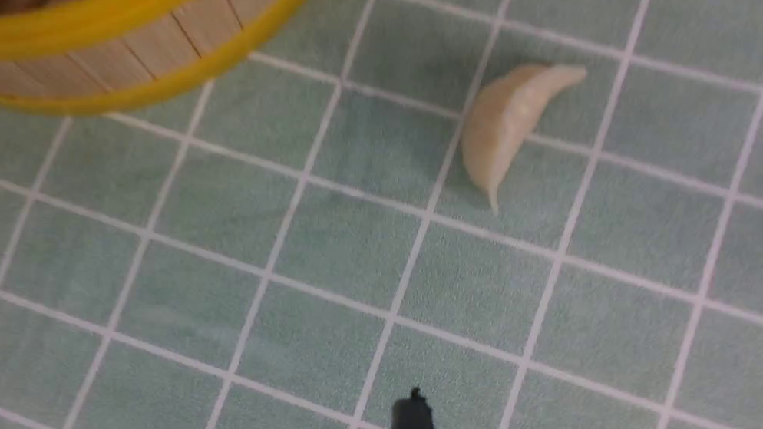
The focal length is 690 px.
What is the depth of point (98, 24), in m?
0.212
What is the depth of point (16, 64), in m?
0.227
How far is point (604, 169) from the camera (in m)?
0.248
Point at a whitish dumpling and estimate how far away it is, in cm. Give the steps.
Pixel: (513, 99)
Opposite edges: (470, 179), (544, 65)
Apparent span = √((544 - 470)² + (179 - 65)²) = 136 px
Actual span ≈ 4.4 cm
Depth = focal length × actual span / apparent span = 690 × 4.4 / 136 = 22.3 cm
